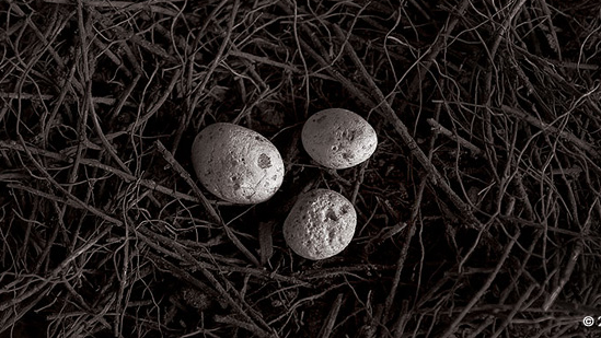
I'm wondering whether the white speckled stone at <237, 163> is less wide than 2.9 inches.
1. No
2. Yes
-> 2
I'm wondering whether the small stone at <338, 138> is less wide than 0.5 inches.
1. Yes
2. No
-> 2
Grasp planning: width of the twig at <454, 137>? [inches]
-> 0.1 inches
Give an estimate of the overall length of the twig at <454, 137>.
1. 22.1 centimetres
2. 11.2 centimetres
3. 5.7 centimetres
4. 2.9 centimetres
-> 4
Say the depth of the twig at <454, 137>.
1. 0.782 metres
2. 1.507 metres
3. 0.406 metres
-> 3
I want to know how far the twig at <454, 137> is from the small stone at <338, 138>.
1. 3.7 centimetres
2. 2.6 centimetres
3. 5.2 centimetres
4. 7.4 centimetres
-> 3
